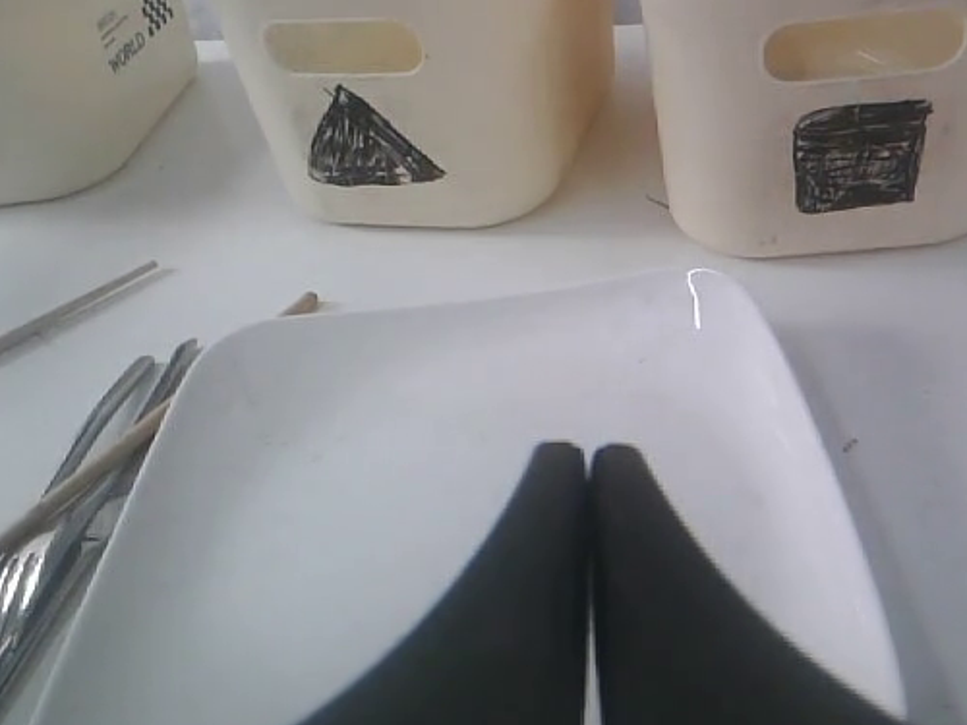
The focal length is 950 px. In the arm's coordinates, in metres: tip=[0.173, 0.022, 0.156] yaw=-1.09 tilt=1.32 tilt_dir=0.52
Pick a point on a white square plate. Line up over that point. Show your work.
White square plate: at (447, 449)
Where the gripper would land: below the image
Gap right in the image ≈ -0.063 m
Gap up in the image ≈ 0.154 m
Image right, in the arm's axes = (cos(yaw), sin(yaw)) = (cos(-1.09), sin(-1.09)) = (0.462, -0.887)
Image up, in the arm's axes = (-sin(yaw), cos(yaw)) = (0.887, 0.462)
Move = gap right · image right + gap up · image up = -0.063 · (0.462, -0.887) + 0.154 · (0.887, 0.462) = (0.107, 0.127) m
New position = tip + move = (0.173, 0.022) + (0.107, 0.127) = (0.280, 0.149) m
Length of the move = √(0.107² + 0.127²) = 0.166 m
Lined up before moving (within 0.02 m)? 0.166 ≥ 0.02, so no
